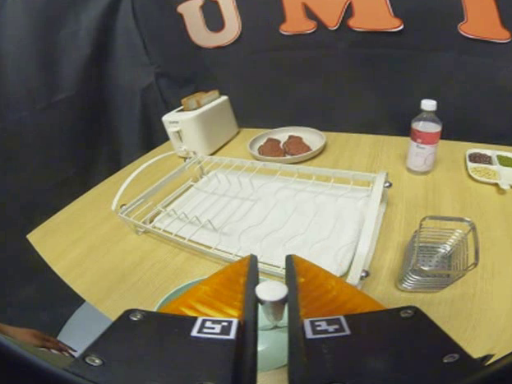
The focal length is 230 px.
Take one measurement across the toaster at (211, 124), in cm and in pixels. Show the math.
Actual size ~ 23.3 cm
Edges: (169, 139), (235, 117)
Apparent size = sqrt((235 - 169)**2 + (139 - 117)**2) = 70 px
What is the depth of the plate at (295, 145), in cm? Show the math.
Actual size ~ 22.5 cm
Edges: (248, 145), (325, 145)
Apparent size = 325 - 248 = 77 px
Depth = focal length * actual size / apparent size = 230 * 22.5 / 77 = 67.2 cm
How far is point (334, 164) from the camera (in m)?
0.544
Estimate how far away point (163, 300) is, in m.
0.278
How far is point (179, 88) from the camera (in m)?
0.960
